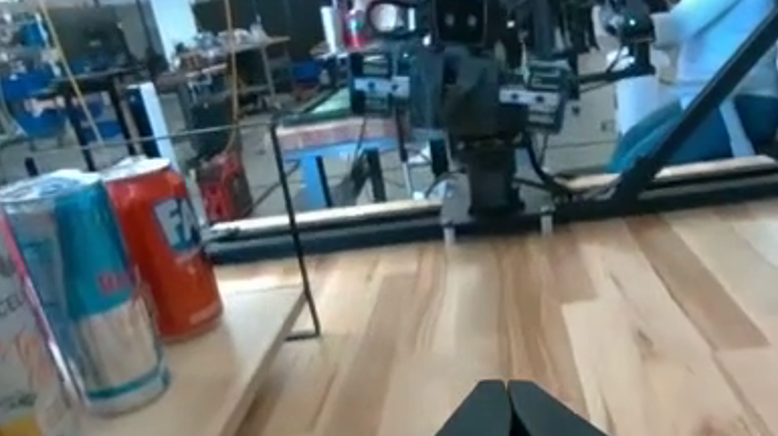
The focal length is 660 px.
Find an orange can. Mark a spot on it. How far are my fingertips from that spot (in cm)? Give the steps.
Where the fingertips would meet: pixel (509, 413), depth ≈ 11.0 cm
Orange can: pixel (146, 184), depth ≈ 43.2 cm
Forward = object depth - fingertip depth = 43.2 - 11.0 = 32.2 cm
Right of the fingertips ≈ -21.1 cm
Down from the fingertips ≈ -9.5 cm
Straight-line distance = √(forward² + right² + down²) = √(32.2² + (-21.1)² + (-9.5)²) = 39.7 cm
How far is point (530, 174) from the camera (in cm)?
77.0
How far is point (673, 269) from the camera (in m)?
0.581
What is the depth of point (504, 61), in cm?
53.7
